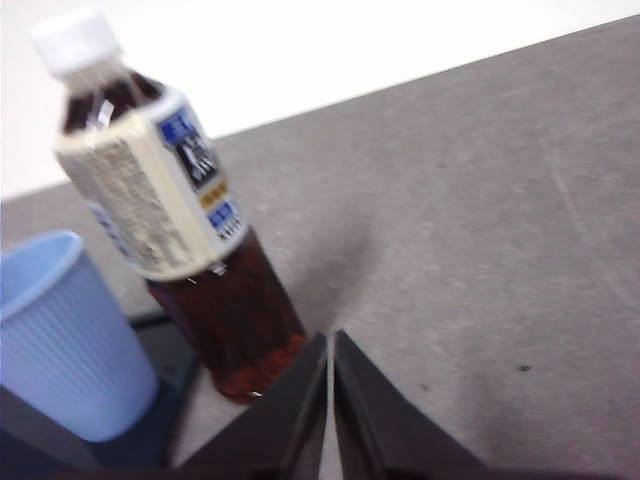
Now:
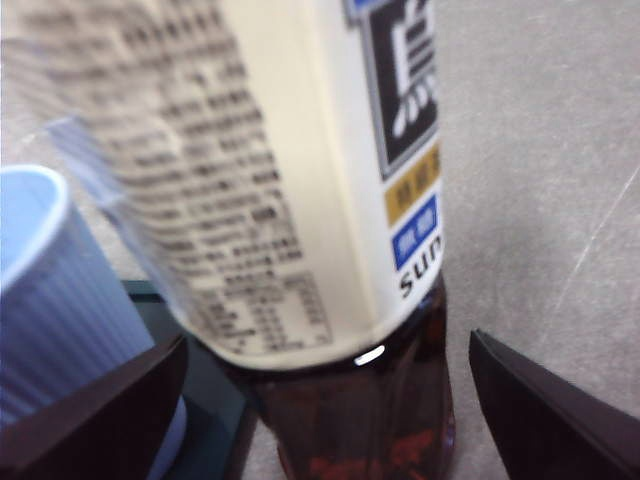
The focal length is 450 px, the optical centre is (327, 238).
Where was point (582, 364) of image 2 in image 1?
[381, 304]
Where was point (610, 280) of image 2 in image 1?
[404, 259]
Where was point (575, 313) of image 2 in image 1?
[383, 280]
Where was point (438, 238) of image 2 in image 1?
[237, 221]
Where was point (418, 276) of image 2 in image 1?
[229, 234]
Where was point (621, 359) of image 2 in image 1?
[402, 297]
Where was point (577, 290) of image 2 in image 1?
[386, 268]
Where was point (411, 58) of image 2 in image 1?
[197, 158]
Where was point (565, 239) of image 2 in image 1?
[384, 243]
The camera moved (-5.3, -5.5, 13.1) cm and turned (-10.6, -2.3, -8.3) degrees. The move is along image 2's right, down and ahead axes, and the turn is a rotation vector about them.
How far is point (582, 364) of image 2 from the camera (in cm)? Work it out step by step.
In image 1: (381, 304)
Lens distortion: small
Without the rotation = (381, 304) rotated by (10.6, 2.3, 8.3) degrees = (395, 229)
Disparity in x = 395 - 582 = -187 px
Pixels from centre = 395 - 327 = 68 px
Depth = (focal length × move right - pixels from centre × move ahead) / disparity = (450 × (-5.3) - 68 × 13.1) / (-187) = (-2385 - 890.8) / (-187) = -3275.8 / (-187) = 17.5 cm
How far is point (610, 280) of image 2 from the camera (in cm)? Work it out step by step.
In image 1: (404, 259)
Lens distortion: small
Without the rotation = (404, 259) rotated by (10.6, 2.3, 8.3) degrees = (425, 188)
Disparity in x = 425 - 610 = -185 px
Pixels from centre = 425 - 327 = 98 px
Depth = (focal length × move right - pixels from centre × move ahead) / disparity = (450 × (-5.3) - 98 × 13.1) / (-185) = (-2385 - 1283.8) / (-185) = -3668.8 / (-185) = 19.8 cm
